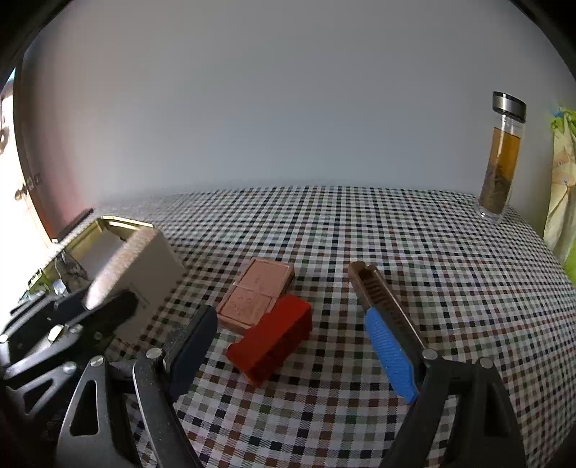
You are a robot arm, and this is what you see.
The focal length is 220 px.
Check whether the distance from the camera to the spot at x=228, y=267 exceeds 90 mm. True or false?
True
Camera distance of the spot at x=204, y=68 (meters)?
0.262 m
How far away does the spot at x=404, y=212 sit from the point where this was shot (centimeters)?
28.1 cm
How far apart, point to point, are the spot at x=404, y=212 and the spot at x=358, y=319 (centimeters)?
19.3 cm
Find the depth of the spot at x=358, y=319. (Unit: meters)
0.161 m
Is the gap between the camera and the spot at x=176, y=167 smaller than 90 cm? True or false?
True
